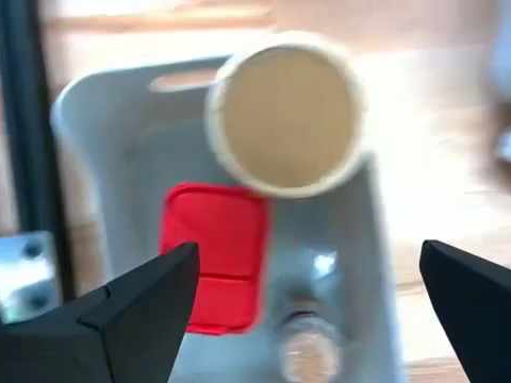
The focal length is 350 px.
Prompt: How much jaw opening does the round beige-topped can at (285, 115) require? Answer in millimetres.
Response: 58 millimetres

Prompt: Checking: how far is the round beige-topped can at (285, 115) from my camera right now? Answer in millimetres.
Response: 123 millimetres

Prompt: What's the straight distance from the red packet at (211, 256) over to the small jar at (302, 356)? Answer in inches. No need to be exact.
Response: 3 inches

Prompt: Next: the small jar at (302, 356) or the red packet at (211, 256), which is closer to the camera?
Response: the red packet

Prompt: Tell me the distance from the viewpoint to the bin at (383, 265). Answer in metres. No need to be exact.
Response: 0.17 metres

